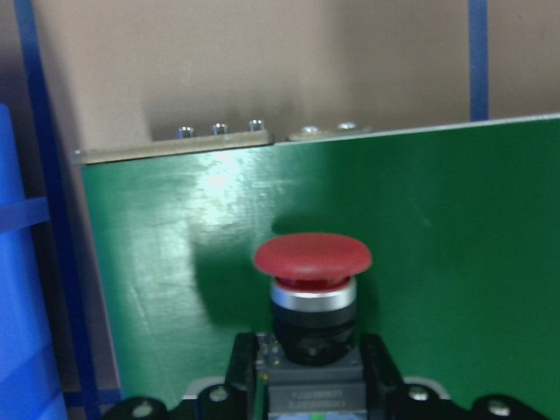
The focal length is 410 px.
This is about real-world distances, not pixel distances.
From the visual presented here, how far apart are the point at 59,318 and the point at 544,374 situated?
256mm

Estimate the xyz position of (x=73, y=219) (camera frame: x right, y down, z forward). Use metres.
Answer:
(-0.120, 0.004, 0.234)

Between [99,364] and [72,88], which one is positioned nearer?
[72,88]

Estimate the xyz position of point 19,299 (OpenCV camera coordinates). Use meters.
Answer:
(-0.139, 0.047, 0.214)

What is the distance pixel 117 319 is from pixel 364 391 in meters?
0.105

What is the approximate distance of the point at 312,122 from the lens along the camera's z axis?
8.87 inches

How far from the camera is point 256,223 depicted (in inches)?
6.52

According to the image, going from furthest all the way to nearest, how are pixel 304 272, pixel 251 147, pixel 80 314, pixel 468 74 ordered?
1. pixel 80 314
2. pixel 468 74
3. pixel 251 147
4. pixel 304 272

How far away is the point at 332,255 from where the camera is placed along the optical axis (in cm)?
13.9

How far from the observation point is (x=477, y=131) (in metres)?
0.160

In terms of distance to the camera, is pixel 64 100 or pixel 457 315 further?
pixel 64 100

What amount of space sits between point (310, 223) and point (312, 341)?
49 millimetres

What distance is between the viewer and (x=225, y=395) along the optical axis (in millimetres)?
112

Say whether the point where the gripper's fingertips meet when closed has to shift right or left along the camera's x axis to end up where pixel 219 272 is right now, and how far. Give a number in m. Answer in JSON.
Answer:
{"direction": "left", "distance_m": 0.039}

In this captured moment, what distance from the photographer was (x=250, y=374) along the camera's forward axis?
130mm

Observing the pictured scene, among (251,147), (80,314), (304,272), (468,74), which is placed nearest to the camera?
(304,272)

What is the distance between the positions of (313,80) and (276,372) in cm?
15.4

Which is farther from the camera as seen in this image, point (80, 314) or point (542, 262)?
point (80, 314)

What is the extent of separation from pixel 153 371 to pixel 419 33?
0.214 metres

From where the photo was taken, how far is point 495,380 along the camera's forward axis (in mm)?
175

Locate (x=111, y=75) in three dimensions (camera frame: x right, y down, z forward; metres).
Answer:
(-0.093, -0.074, 0.222)

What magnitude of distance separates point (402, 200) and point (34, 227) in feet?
0.671

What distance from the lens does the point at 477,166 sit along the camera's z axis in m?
0.162

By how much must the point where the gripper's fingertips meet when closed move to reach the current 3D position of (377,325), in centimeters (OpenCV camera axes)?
(2.8, -0.9, 1.2)

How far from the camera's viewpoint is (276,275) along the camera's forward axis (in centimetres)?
14.0

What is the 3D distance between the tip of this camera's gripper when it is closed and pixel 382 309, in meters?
0.036

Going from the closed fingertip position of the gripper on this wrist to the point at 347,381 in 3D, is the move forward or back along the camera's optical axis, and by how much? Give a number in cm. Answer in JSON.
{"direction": "back", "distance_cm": 2.7}
